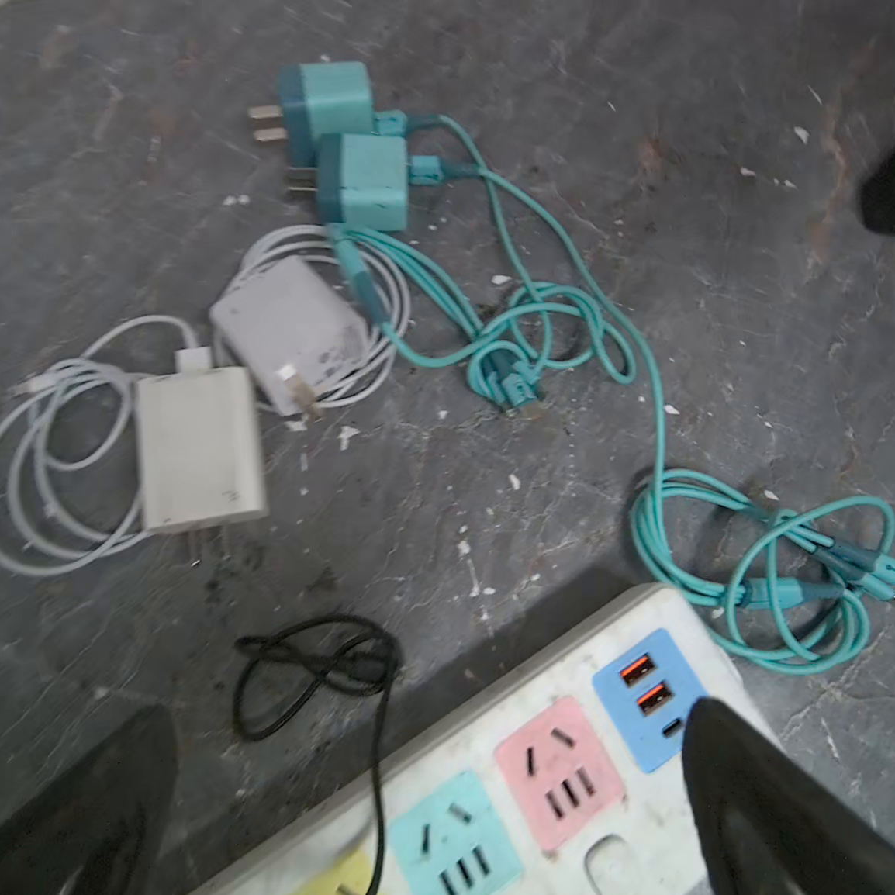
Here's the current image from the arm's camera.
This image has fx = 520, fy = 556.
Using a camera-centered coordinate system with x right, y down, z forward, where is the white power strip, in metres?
[0.037, 0.123, 0.172]
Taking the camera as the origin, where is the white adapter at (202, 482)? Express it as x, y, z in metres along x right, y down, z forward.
[-0.093, 0.016, 0.209]
